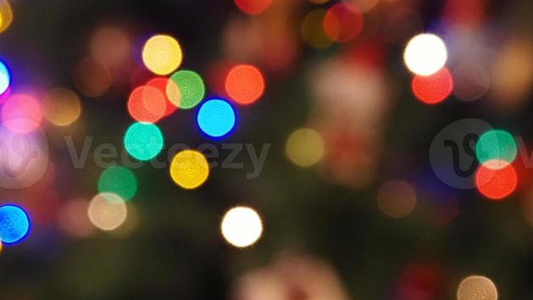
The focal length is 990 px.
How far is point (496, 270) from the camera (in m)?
0.69
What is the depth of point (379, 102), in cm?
72.3
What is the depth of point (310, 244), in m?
0.69
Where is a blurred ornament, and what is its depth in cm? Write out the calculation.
Pixel: (349, 116)
Edge pixels: (346, 57), (353, 185)
Size in the image = sqrt((353 - 346)**2 + (185 - 57)**2) = 128 px
Real size ~ 9.5 cm
Distance from the camera = focal length * real size / size in the image = 990 * 9.5 / 128 = 73.5 cm
